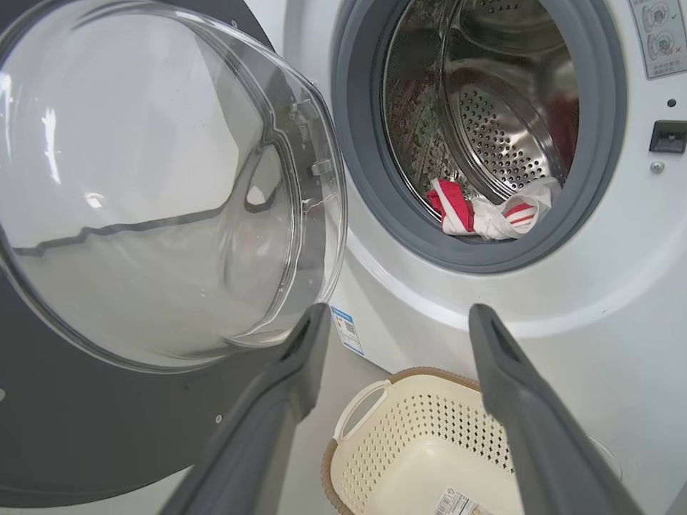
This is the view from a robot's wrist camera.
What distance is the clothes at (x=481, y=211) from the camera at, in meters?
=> I'd estimate 0.437m.
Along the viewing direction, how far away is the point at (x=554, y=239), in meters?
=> That's 0.311m.
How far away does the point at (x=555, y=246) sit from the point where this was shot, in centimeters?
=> I'd say 31.6cm.
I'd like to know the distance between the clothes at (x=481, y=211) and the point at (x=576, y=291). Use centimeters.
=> That's roughly 15.9cm.
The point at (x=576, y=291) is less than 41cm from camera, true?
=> yes
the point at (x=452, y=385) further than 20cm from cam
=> yes
